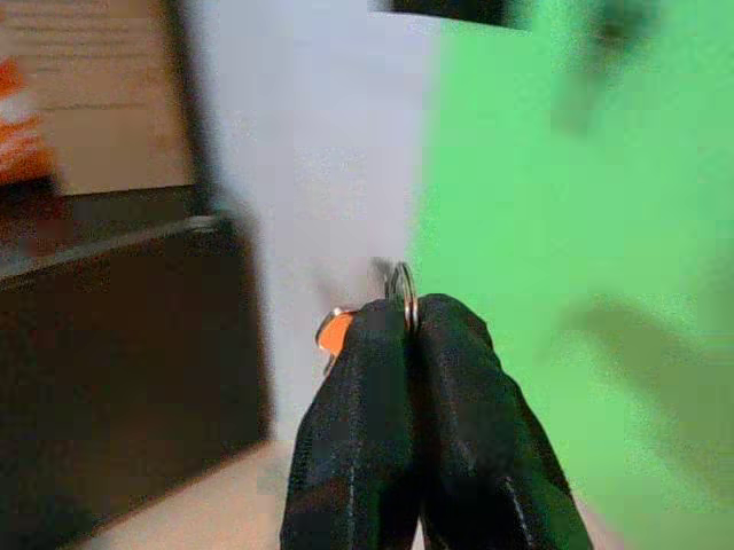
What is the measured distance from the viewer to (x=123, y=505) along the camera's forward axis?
0.768 meters

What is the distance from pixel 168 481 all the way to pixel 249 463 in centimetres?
14.2

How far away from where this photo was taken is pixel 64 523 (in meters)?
0.751

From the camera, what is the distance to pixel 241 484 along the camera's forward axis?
83.8 cm

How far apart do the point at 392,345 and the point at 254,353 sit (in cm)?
70.1

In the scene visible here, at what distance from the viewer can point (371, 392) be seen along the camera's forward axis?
6.3cm

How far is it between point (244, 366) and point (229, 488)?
0.270 m

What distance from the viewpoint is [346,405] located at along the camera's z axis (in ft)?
0.206

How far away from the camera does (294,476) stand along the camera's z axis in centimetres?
6.2

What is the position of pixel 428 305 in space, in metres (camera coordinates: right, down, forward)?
(0.012, 0.007, 0.089)

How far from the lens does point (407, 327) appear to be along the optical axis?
8.7 centimetres

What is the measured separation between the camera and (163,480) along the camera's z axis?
0.771 metres

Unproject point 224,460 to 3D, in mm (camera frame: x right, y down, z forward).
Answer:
(-252, 337, 818)

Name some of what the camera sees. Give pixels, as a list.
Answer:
- green sheet [539,194]
- key ring [401,283]

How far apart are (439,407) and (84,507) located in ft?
2.959
